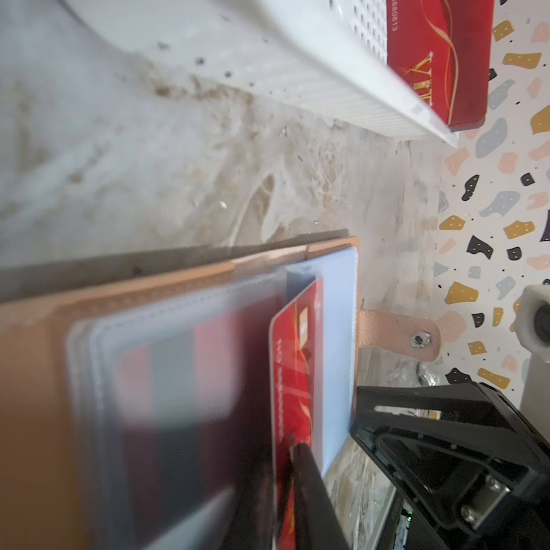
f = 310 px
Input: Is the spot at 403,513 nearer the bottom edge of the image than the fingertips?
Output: Yes.
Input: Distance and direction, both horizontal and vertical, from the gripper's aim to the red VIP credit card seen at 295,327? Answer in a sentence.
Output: Centering the claw on the red VIP credit card seen at 295,327 means moving it 0.4 cm to the right and 3.6 cm up.
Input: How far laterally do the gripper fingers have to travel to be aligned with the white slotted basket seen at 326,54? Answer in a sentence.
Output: In the left-right direction, the white slotted basket seen at 326,54 is displaced from the claw by 0.6 cm to the right.
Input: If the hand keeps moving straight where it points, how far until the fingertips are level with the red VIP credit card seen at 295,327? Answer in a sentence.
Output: The fingertips would come level with the red VIP credit card seen at 295,327 after a forward move of 1.4 cm.
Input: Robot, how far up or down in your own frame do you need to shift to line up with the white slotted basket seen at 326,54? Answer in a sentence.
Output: Measured in the wrist cam image, the white slotted basket seen at 326,54's vertical distance from the end effector's aim line is 9.5 cm up.
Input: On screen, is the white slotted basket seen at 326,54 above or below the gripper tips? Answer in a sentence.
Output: The white slotted basket seen at 326,54 appears above the gripper tips in the camera image.
